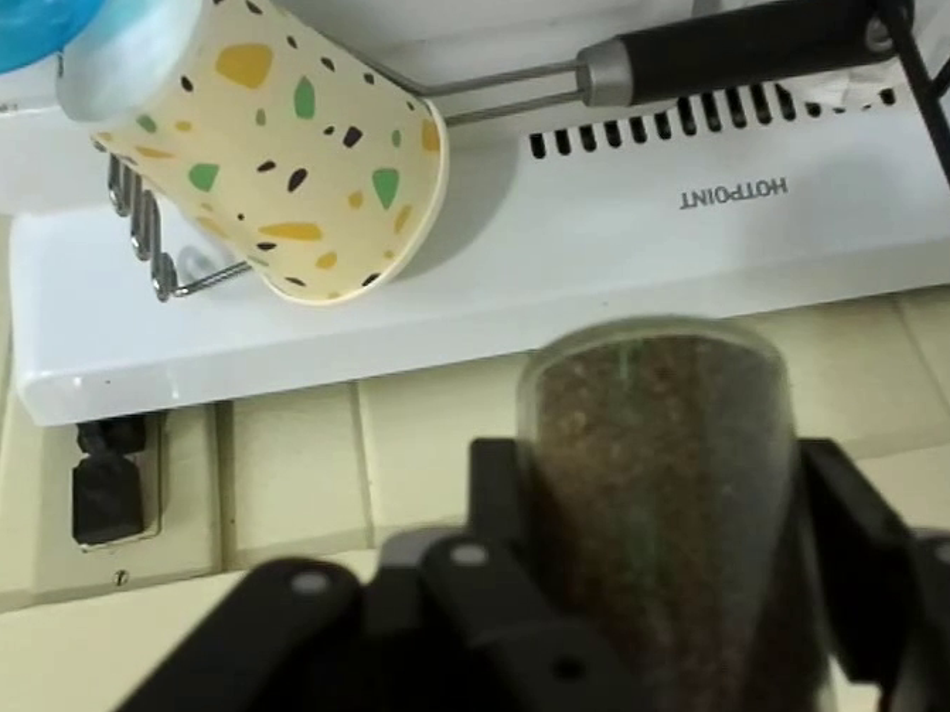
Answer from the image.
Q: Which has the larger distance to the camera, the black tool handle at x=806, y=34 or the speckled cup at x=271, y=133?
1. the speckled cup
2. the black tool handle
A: 2
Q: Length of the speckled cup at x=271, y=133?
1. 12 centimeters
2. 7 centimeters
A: 1
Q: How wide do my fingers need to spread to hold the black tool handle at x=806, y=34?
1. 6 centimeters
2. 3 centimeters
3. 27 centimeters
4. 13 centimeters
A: 2
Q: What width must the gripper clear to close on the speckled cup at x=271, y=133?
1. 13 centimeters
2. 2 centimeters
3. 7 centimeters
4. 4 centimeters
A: 3
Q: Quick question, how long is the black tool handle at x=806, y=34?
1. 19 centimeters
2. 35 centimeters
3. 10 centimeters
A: 3
